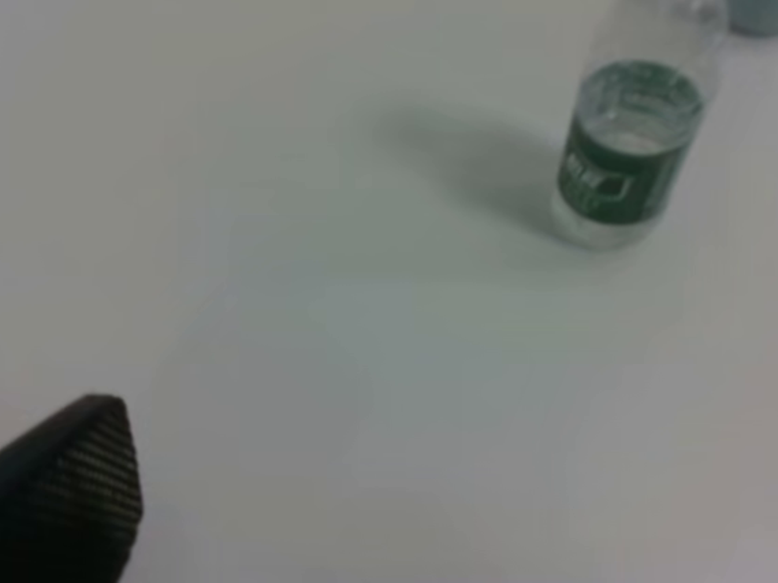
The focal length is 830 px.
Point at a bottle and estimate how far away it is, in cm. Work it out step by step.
Position in the image: (650, 84)
Edge pixels: (586, 67), (708, 99)
Size in the image = √((708 - 586)² + (99 - 67)²) = 126 px
True size ≈ 5.3 cm
Depth = focal length · true size / size in the image = 830 · 5.3 / 126 = 34.9 cm
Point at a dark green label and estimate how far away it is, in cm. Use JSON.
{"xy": [613, 186], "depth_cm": 38.0}
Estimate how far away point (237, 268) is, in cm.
40.0
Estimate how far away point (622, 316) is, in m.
0.392
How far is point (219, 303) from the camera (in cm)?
38.7
